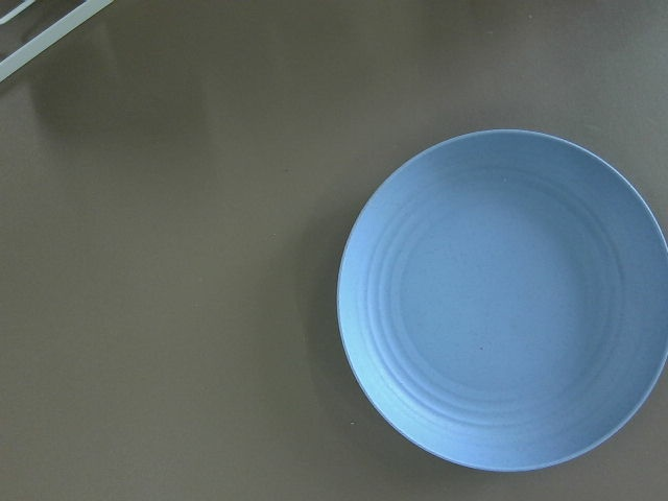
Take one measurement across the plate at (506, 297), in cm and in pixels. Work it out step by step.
Real size ≈ 22.8 cm
Edges: (502, 129), (502, 471)
Size in pixels = 471 - 129 = 342 px
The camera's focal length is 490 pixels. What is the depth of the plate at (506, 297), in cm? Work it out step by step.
Distance = focal length * real size / size in pixels = 490 * 22.8 / 342 = 32.7 cm
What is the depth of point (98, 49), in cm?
34.8
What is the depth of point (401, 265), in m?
0.344
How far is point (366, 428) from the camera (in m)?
0.344
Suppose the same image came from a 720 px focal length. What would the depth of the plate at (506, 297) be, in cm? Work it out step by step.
Distance = focal length * real size / size in pixels = 720 * 22.8 / 342 = 48.0 cm
